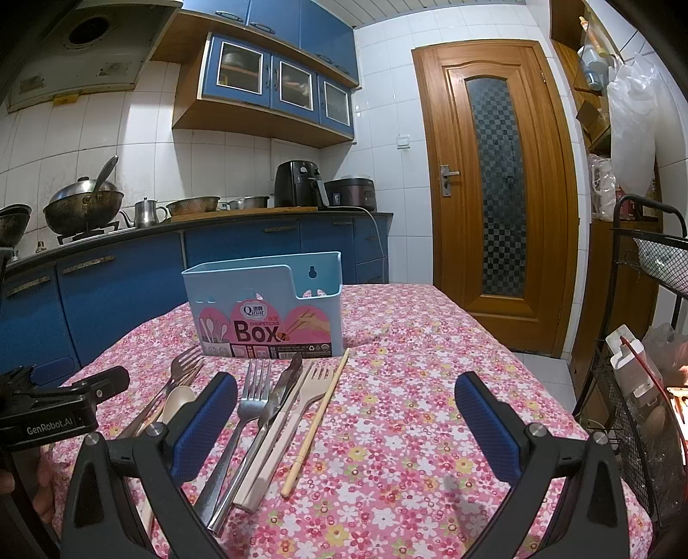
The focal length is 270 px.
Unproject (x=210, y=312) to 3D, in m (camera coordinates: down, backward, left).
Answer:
(0.015, -0.282, 0.158)

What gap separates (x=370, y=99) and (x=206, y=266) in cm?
171.0

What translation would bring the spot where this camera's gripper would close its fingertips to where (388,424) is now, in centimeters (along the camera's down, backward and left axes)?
(5.5, -4.6, -3.1)

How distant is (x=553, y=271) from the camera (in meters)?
1.083

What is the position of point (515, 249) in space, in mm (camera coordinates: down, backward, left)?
(-270, -1188, -920)

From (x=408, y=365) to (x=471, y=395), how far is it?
0.164 metres

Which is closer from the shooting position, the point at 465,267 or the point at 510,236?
the point at 510,236

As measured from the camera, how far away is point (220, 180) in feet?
3.765

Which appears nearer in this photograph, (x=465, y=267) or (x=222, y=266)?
(x=222, y=266)

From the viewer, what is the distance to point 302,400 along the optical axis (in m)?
0.209

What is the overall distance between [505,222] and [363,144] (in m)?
1.012

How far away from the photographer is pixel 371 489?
0.122m

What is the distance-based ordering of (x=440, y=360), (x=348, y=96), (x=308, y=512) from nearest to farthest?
(x=308, y=512) < (x=440, y=360) < (x=348, y=96)

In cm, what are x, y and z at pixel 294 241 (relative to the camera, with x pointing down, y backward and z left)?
(-22.2, -97.4, 19.1)

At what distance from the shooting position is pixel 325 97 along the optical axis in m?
1.230

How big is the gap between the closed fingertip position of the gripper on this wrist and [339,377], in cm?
12.0

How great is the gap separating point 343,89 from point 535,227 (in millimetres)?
1459

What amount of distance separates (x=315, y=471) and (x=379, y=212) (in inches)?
63.91

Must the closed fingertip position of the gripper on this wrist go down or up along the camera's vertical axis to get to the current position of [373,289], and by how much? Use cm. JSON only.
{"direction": "up", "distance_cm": 5.7}

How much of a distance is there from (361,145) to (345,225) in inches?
29.34

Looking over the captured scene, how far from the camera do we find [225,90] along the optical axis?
0.751 m

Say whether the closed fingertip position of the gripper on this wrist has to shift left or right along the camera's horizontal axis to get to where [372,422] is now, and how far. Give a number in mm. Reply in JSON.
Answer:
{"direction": "right", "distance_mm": 20}

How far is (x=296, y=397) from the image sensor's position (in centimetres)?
21.5

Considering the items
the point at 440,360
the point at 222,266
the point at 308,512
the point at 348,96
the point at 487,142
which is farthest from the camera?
the point at 348,96

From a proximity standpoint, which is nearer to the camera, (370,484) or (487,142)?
(370,484)

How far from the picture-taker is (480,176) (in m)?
1.173

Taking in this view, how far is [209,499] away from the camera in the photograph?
10.8 cm
